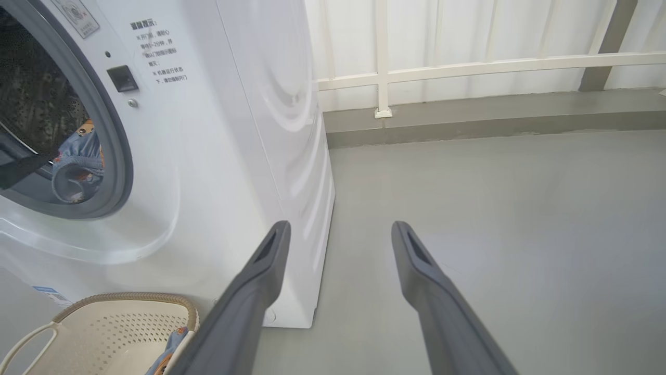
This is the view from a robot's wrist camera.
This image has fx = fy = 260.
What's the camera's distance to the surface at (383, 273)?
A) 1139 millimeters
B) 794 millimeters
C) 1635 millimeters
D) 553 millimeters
D
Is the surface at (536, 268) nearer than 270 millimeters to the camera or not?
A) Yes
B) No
B
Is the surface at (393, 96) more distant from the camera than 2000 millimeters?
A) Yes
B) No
B
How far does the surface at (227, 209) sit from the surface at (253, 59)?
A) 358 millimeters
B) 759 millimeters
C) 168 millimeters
C
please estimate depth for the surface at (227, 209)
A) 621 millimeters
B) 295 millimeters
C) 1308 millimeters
B
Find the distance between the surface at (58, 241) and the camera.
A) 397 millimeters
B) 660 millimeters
A
